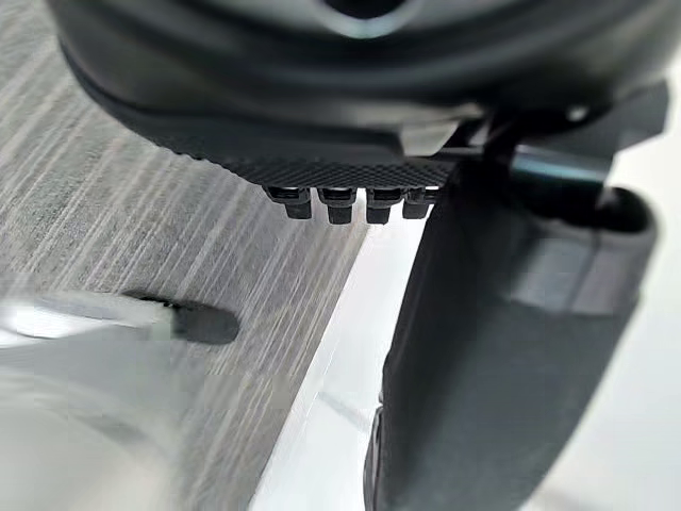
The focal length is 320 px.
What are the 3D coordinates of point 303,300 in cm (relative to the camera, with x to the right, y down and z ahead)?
(-10.7, 6.2, 65.5)

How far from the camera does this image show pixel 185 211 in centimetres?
57.3

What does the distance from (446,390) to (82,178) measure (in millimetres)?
669

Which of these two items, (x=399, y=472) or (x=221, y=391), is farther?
(x=221, y=391)

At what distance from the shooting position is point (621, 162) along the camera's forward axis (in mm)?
271

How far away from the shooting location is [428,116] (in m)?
0.050

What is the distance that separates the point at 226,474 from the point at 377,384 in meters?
0.373

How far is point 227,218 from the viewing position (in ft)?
1.974

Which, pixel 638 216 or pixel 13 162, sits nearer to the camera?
pixel 638 216

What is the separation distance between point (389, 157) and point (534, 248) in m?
0.032

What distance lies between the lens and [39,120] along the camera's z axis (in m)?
0.491

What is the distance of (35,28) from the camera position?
492mm

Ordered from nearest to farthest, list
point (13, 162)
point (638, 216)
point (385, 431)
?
point (638, 216) < point (385, 431) < point (13, 162)

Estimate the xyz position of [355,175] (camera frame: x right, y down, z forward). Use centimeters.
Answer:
(0.0, -2.2, 7.3)

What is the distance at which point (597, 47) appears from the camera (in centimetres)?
4.0

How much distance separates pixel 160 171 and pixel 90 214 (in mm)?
127

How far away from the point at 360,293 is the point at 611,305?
55.9 cm

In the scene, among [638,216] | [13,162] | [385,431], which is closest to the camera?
[638,216]

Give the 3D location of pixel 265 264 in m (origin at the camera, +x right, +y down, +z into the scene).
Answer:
(-0.177, -0.012, 0.626)

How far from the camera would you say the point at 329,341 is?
0.620 meters

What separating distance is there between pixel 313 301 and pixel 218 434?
0.293 m

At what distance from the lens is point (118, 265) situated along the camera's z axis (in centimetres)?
52.6

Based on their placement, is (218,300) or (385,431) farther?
(218,300)
